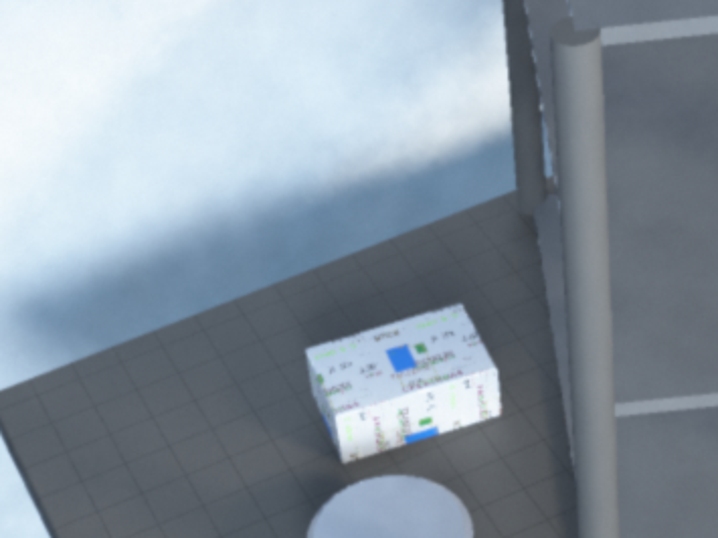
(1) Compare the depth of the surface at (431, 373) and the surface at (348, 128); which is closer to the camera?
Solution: surface at (431, 373)
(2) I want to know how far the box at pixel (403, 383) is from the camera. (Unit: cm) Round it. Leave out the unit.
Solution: 113
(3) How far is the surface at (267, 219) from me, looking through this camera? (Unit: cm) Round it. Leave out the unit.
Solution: 145
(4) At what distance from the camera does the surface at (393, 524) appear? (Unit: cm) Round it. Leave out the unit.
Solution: 106
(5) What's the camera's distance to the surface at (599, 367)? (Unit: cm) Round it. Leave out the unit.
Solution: 85
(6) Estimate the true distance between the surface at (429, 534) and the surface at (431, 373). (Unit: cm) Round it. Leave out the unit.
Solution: 11
